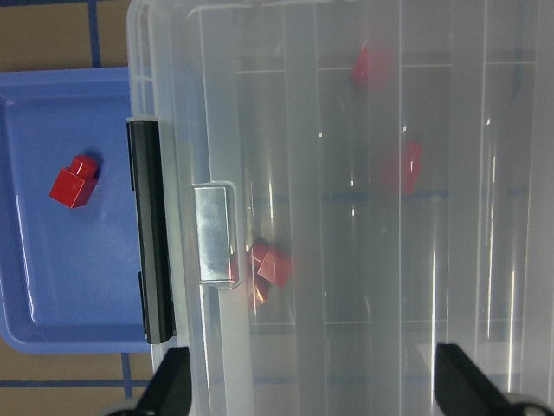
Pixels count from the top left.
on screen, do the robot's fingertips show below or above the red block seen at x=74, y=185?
The robot's fingertips appear below the red block seen at x=74, y=185 in the shot.
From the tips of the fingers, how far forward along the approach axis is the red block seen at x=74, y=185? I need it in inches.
About 12.0 inches.
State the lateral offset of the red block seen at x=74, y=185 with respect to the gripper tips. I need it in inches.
9.9 inches to the left, more or less.
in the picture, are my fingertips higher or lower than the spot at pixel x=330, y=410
In the picture, the fingertips appear higher than the spot at pixel x=330, y=410.
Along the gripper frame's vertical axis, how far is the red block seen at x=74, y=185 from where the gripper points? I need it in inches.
The gripper should go 2.0 inches up.
